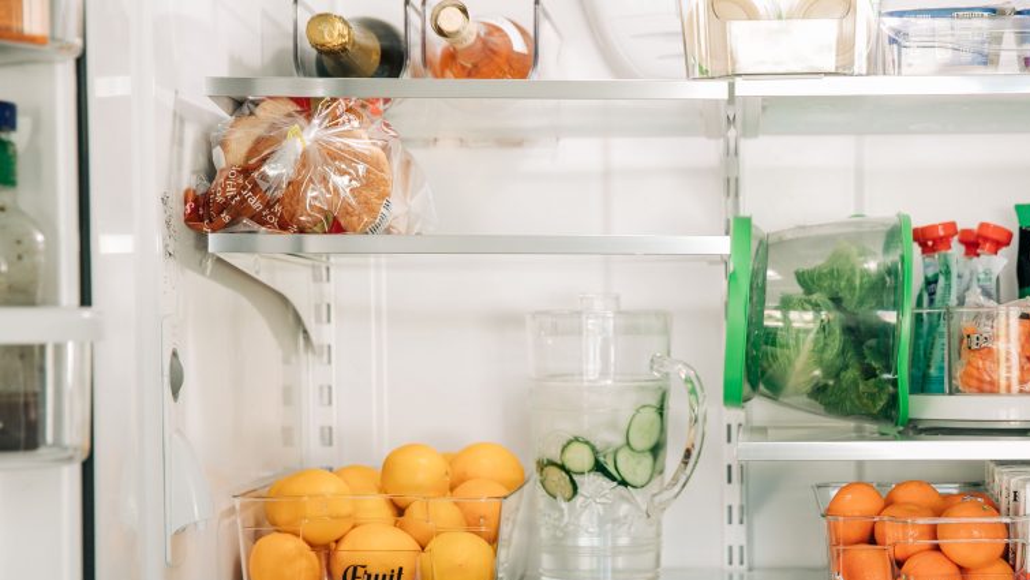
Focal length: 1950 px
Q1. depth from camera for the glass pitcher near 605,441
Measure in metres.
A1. About 1.503 m.

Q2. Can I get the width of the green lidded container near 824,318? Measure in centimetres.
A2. About 13.8 cm.

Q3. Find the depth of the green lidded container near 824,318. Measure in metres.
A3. About 1.465 m.

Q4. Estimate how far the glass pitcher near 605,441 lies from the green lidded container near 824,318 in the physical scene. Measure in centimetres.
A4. About 19.5 cm.

